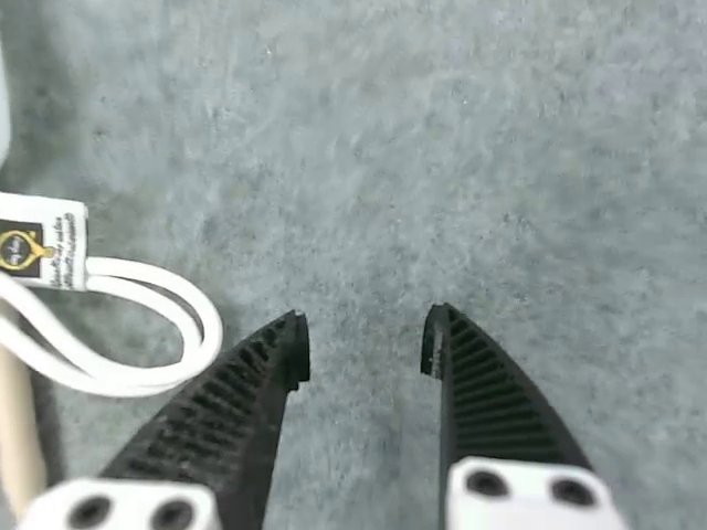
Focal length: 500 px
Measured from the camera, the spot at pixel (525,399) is 10 centimeters away.
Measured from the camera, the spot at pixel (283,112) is 18 centimeters away.
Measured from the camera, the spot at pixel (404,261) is 17 centimeters away.
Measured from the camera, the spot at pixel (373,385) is 16 centimeters away.
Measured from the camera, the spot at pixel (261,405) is 10 centimeters away.
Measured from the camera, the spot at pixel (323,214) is 17 centimeters away.
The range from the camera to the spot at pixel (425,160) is 17 centimeters.
